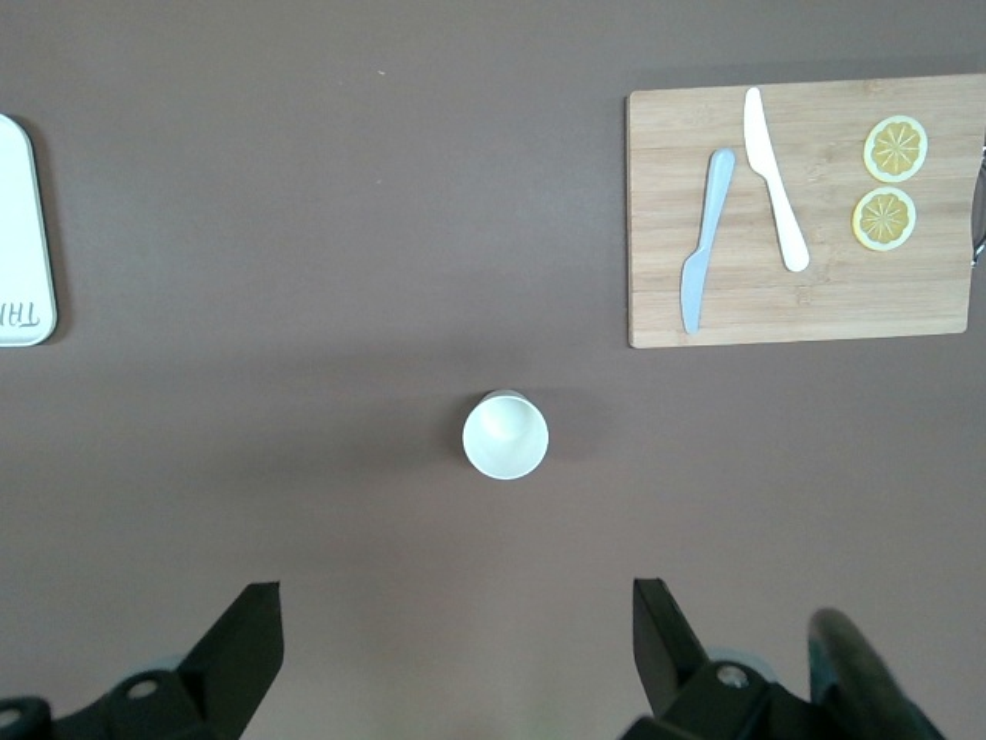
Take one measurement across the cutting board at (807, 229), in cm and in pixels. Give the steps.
True size ≈ 24.5 cm
Edge pixels: (801, 83), (812, 342)
Size in pixels = √((812 − 801)² + (342 − 83)²) = 259 px
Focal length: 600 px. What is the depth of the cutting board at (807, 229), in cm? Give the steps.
Depth = focal length × true size / size in pixels = 600 × 24.5 / 259 = 56.8 cm
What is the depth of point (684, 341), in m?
0.589
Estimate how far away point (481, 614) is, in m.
0.650
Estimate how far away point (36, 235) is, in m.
0.578
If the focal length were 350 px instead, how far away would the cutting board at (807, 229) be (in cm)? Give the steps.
Depth = focal length × true size / size in pixels = 350 × 24.5 / 259 = 33.1 cm
